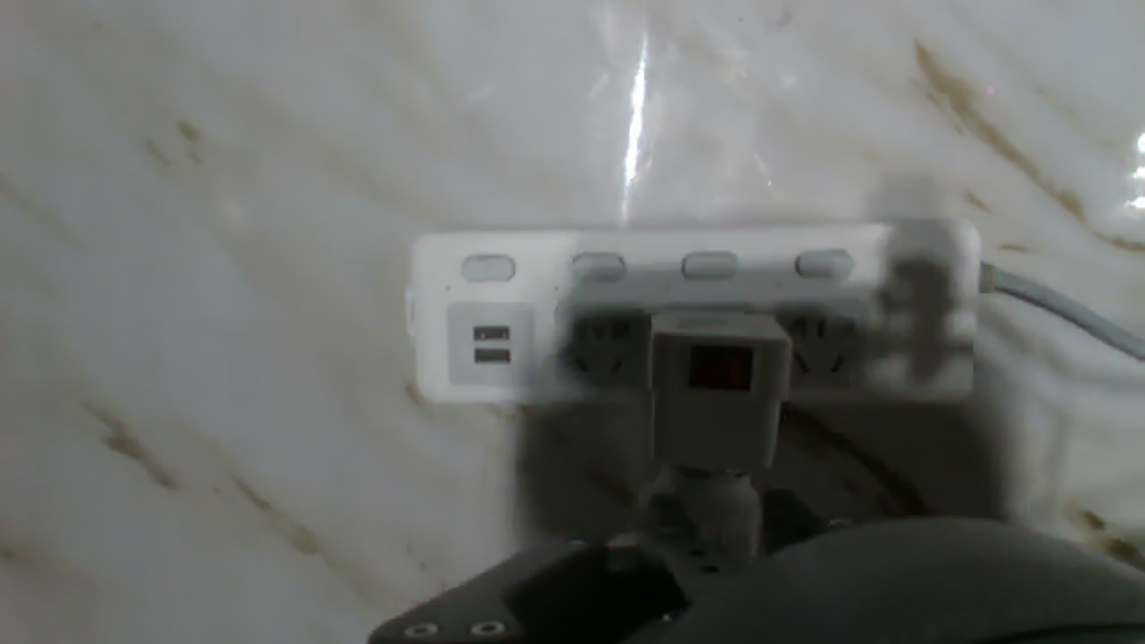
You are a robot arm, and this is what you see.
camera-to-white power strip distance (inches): 12
